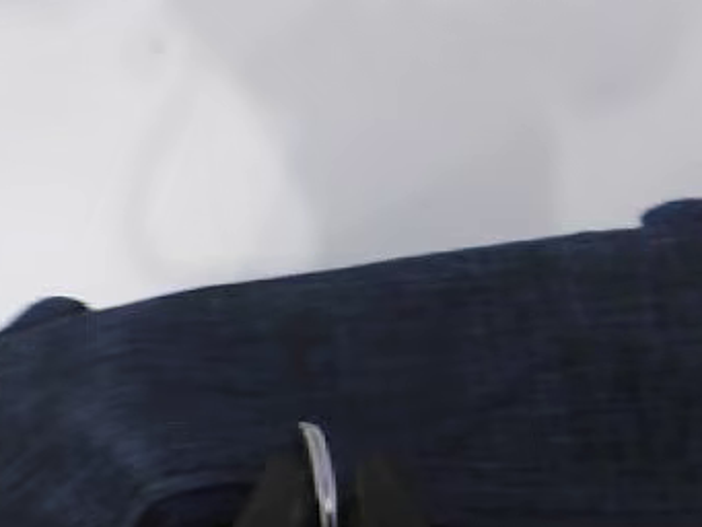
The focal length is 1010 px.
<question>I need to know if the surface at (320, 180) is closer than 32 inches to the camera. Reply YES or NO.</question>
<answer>YES.</answer>
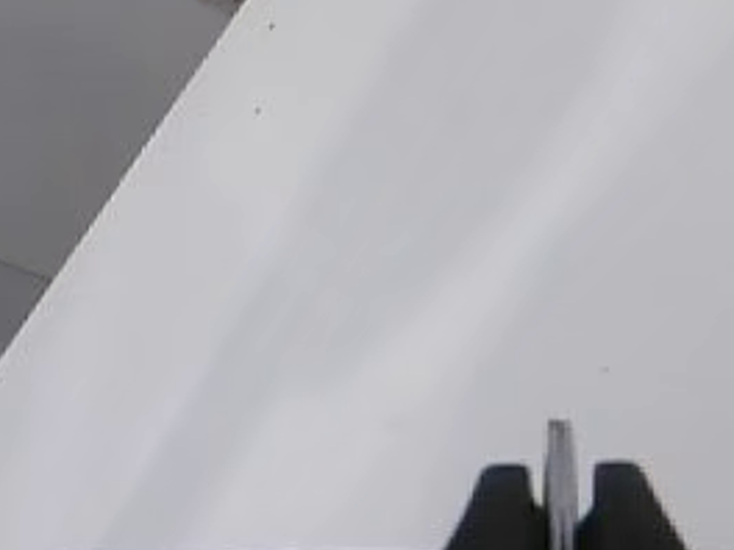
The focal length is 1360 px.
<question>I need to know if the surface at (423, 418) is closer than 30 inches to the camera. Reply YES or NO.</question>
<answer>YES.</answer>
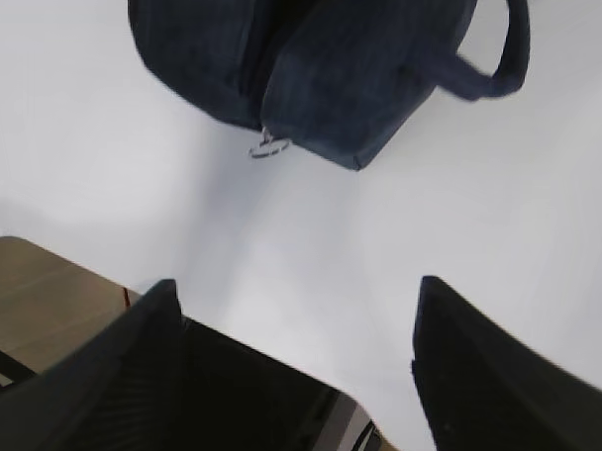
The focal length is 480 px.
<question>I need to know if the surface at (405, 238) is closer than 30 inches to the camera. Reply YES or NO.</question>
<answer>YES.</answer>
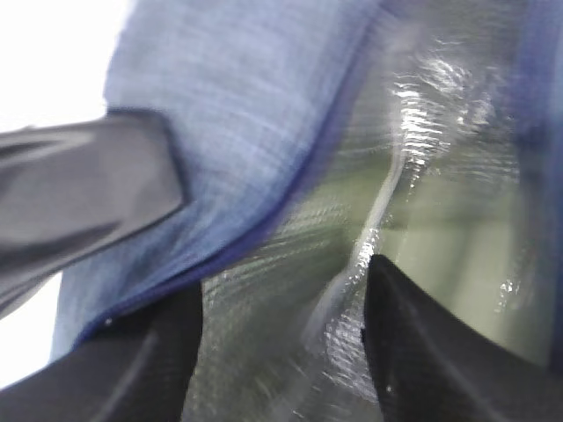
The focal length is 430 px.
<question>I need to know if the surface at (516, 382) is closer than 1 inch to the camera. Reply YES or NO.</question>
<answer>NO.</answer>
